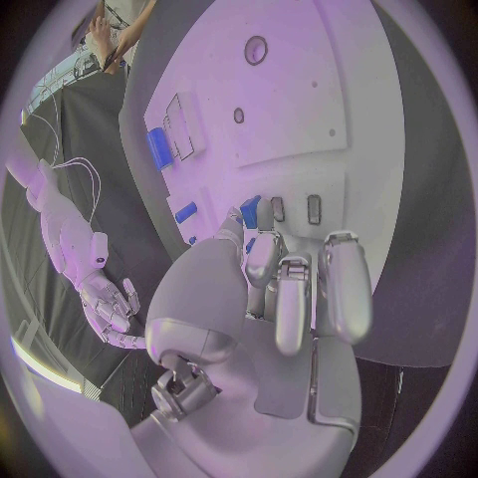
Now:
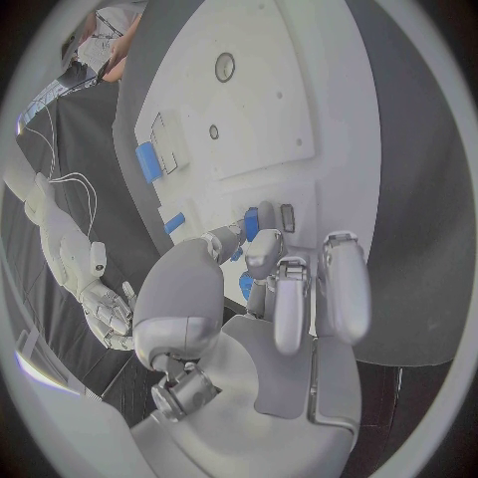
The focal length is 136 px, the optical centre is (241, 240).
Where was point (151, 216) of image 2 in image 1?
[158, 207]
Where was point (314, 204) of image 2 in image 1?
[342, 196]
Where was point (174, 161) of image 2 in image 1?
[191, 146]
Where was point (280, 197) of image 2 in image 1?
[307, 188]
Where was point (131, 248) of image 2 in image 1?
[135, 240]
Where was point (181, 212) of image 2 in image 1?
[193, 201]
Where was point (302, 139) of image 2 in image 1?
[335, 130]
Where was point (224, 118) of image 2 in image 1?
[252, 101]
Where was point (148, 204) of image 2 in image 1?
[155, 194]
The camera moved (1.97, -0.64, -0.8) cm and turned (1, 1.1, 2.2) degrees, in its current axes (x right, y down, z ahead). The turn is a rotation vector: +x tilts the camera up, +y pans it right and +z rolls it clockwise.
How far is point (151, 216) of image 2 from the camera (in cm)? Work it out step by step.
Match in image 1: (158, 207)
Lens distortion: too large to triangulate
Estimated depth ≈ 43.2 cm
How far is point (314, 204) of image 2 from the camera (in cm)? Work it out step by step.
Match in image 1: (342, 196)
Lens distortion: too large to triangulate
Estimated depth ≈ 10.1 cm
